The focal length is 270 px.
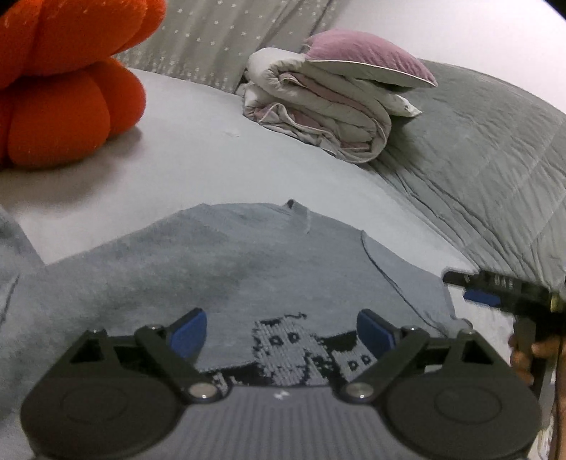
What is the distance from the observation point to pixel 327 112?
0.758 metres

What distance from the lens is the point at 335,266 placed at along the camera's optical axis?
0.856 ft

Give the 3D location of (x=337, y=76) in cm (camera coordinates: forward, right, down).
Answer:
(68.9, 15.8, -45.3)

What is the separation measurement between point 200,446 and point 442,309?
13.65 inches

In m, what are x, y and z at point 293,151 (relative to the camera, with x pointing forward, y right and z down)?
(0.599, 0.024, -0.178)

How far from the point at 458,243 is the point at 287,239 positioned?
20.87 inches

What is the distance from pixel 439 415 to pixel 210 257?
0.572 ft

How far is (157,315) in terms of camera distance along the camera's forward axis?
132 millimetres

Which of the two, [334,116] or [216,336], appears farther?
[334,116]

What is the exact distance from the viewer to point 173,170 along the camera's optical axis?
0.275 meters

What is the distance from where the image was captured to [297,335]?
0.168 metres

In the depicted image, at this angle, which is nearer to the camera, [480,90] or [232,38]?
[480,90]

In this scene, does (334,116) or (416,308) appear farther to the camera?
(334,116)

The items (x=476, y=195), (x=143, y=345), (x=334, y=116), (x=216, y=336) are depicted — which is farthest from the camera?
(x=334, y=116)

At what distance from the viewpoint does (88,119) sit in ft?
0.665

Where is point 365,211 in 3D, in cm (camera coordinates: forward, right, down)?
(46.7, 14.7, -3.5)

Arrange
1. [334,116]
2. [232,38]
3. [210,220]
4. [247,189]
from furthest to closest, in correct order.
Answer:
[232,38] → [334,116] → [247,189] → [210,220]

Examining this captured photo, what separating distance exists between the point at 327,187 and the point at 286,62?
0.435 m

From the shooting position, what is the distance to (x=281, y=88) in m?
0.687

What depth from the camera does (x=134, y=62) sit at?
140.1cm

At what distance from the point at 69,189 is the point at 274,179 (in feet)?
0.900

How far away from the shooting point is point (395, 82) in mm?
662

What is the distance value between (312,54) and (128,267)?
720 mm
